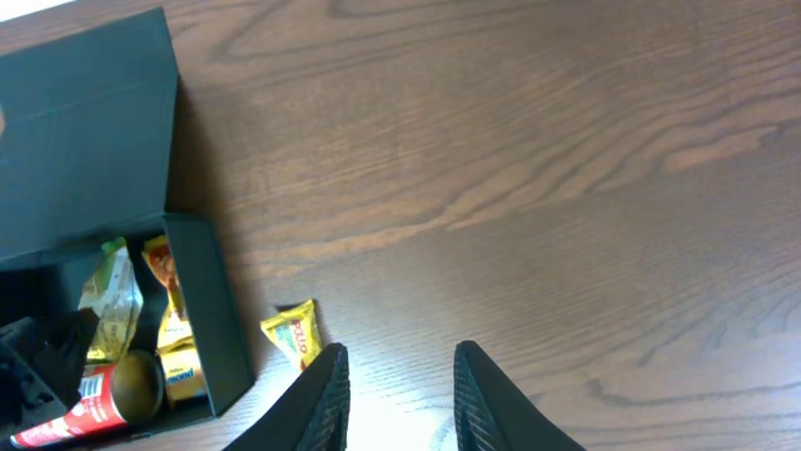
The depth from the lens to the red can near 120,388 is fourteen inches.
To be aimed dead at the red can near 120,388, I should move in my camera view down.
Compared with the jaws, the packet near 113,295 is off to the left.
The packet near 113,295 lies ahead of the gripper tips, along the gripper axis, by ten inches.
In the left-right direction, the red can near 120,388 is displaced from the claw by ten inches to the left.
